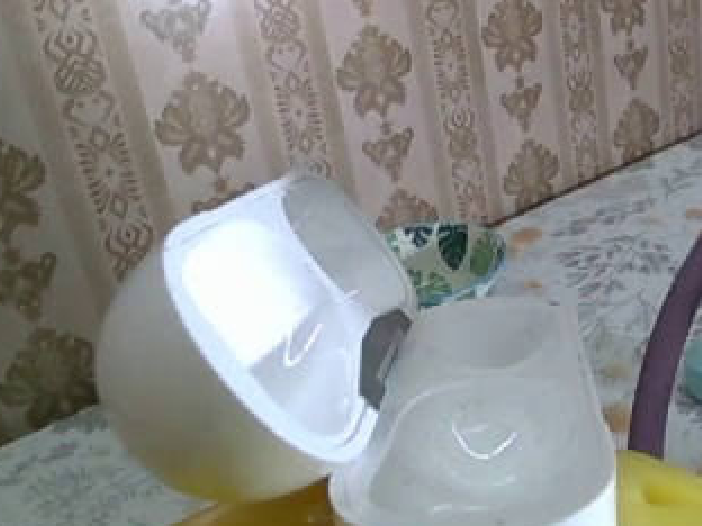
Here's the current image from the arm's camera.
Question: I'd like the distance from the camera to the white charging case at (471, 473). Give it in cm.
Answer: Looks like 6.3 cm.

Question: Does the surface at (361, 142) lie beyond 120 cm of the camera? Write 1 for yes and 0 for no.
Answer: 0

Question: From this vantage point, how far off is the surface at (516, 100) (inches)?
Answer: It's about 29.9 in away.

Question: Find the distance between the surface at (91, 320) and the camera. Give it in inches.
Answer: Estimated at 24.7 in.

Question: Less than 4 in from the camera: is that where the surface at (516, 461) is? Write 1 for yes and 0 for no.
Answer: 1

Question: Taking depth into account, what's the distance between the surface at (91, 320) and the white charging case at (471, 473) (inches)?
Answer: Roughly 23.3 in.

